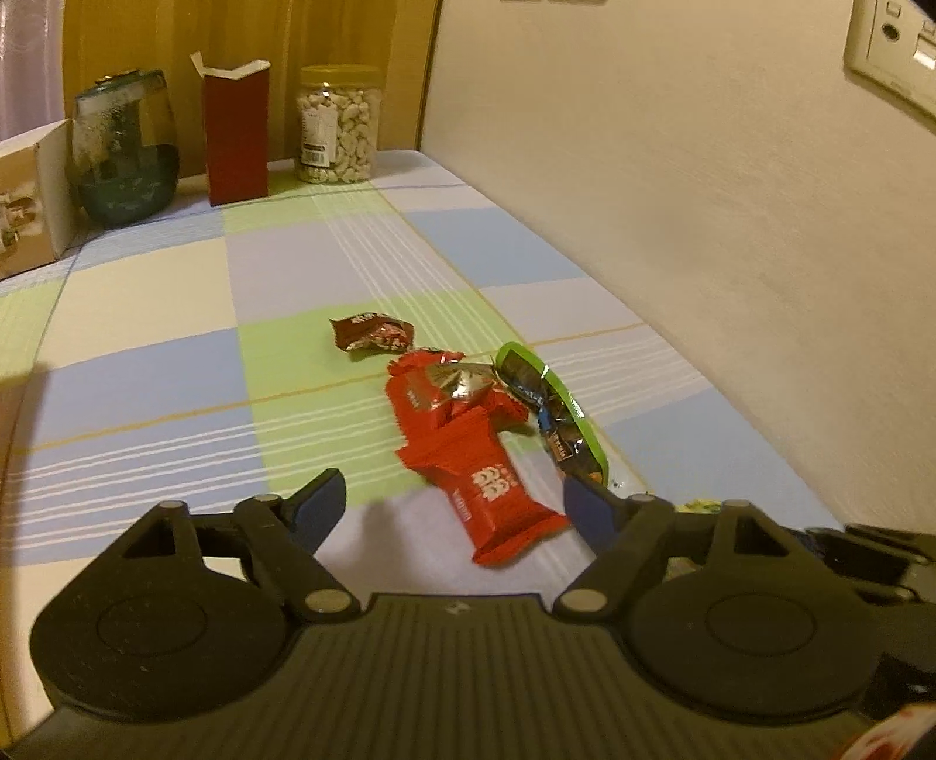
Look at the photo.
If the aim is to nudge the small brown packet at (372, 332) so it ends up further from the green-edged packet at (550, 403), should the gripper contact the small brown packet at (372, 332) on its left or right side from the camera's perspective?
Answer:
Right
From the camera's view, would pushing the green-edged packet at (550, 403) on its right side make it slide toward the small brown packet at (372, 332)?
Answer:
Yes
